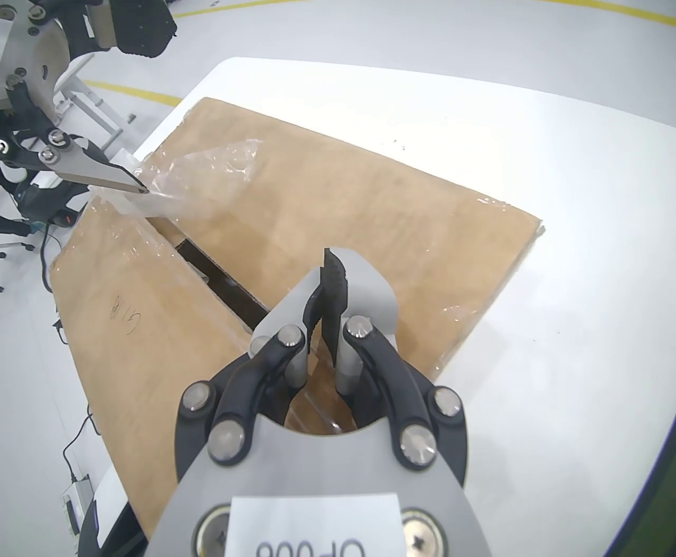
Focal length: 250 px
The camera sees the lifted tape at (206, 164) at a depth of 20.3 centimetres.
The distance between the camera and the spot at (150, 256) comes out to 18.0 centimetres.
The distance between the lens and the spot at (510, 217) is 11.5 centimetres.
Looking through the camera, the box at (370, 211) is about 14.4 centimetres away.
